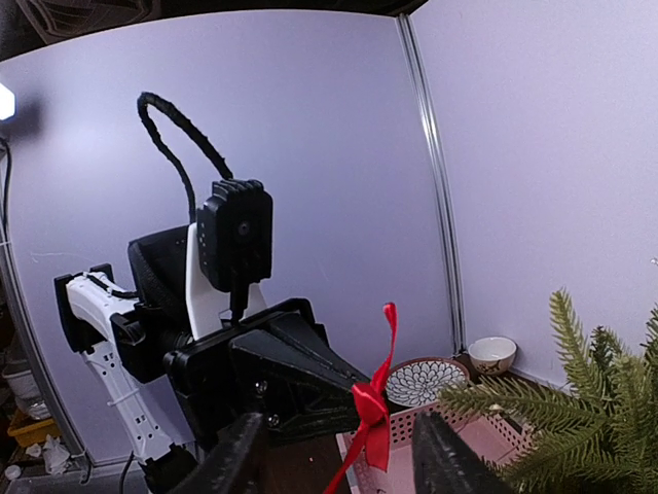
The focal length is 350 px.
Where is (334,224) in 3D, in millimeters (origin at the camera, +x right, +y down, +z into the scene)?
(1, -44, 766)

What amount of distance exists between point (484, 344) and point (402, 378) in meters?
0.219

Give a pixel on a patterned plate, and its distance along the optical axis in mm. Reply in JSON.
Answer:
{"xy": [422, 381], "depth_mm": 769}

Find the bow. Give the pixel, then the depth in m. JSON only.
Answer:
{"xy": [372, 409], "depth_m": 0.127}

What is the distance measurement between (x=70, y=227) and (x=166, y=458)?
0.456 m

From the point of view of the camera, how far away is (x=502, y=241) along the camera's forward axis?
0.732 metres

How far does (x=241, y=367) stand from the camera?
164 mm

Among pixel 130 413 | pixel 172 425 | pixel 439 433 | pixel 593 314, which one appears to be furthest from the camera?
pixel 172 425

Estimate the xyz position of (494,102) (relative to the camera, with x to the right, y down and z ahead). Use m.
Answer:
(0.342, -0.305, 0.652)

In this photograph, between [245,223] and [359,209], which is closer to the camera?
[245,223]

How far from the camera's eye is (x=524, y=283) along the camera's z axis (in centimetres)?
69.0

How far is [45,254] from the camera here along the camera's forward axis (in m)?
0.522

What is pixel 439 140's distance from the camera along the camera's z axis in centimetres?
84.0

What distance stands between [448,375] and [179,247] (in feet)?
2.324

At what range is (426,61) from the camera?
0.796 metres

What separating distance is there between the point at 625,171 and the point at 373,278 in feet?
1.915

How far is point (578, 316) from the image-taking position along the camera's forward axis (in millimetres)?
568

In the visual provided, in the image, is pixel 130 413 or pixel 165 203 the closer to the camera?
pixel 130 413

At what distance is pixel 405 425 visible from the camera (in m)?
0.567

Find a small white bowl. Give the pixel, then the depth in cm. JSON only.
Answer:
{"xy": [491, 353], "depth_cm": 75.6}
